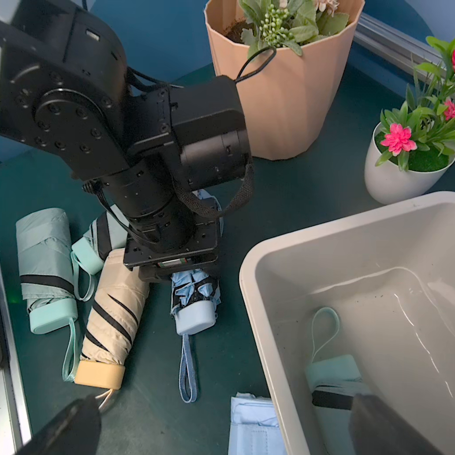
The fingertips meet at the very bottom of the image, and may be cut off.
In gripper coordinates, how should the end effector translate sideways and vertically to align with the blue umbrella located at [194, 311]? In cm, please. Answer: left by 4 cm / down by 12 cm
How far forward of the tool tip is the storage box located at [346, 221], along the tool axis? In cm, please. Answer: 19 cm
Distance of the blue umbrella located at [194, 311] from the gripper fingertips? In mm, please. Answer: 249 mm
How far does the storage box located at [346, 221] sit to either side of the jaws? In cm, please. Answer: right by 11 cm
